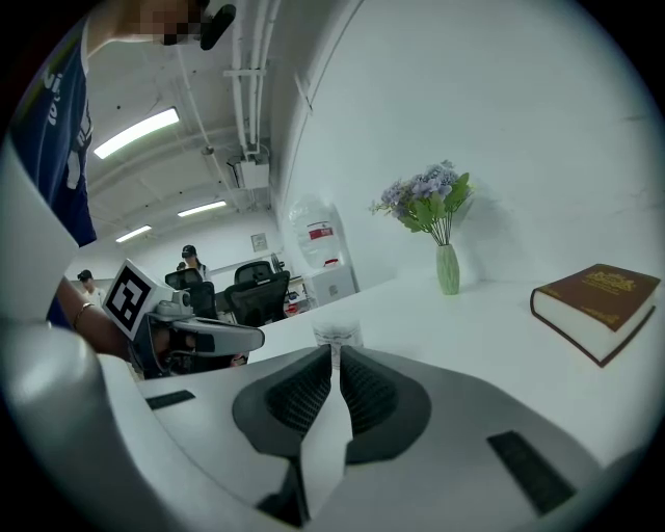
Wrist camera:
Input: What's the distance from my viewpoint to the spot at pixel 396,165 (cm)? Round it.
Output: Roughly 53 cm
Input: Has the spot at pixel 384,292 got more than 90 cm of space between it and the camera? True or false?
Output: False
Input: How long would a straight line from the spot at pixel 461,160 to the spot at pixel 384,292 be (cm)? Round it.
Output: Roughly 48 cm
Input: Please report the distance between the lens and the spot at pixel 461,160. I need it in cm. Round it.
Output: Roughly 32 cm
Input: Does the camera see the spot at pixel 298,207 from a shorter distance than the spot at pixel 304,164? True or false?
Output: True
Input: What depth would a depth sensor at the camera report for the spot at pixel 303,231 (cm)? Round it.
Output: Roughly 107 cm
Input: Estimate the camera's range to the spot at pixel 331,267. I need it in cm. Round it.
Output: Roughly 110 cm
